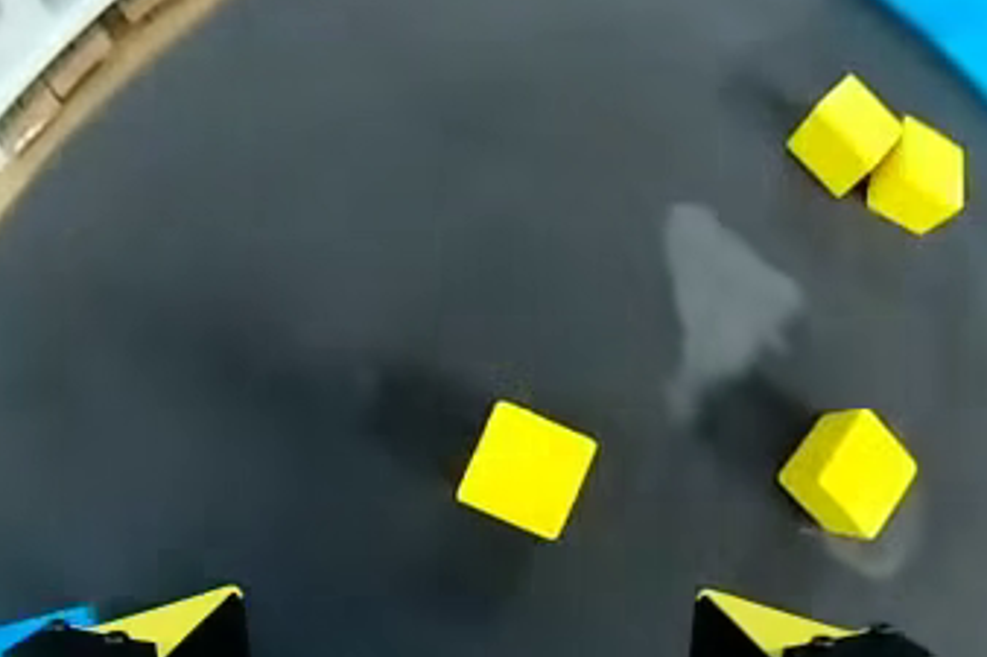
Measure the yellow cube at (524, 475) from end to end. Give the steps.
Real size: about 3.0 cm
Endpoints: (504, 522), (549, 420)
Apparent size = sqrt((549 - 504)^2 + (522 - 420)^2) = 111 px
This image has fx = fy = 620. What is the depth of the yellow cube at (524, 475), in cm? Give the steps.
Depth = focal length * real size / apparent size = 620 * 3.0 / 111 = 16.8 cm
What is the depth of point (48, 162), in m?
0.222
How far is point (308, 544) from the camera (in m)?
0.192
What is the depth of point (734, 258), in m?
0.202
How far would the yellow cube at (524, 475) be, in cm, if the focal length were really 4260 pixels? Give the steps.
Depth = focal length * real size / apparent size = 4260 * 3.0 / 111 = 115.1 cm
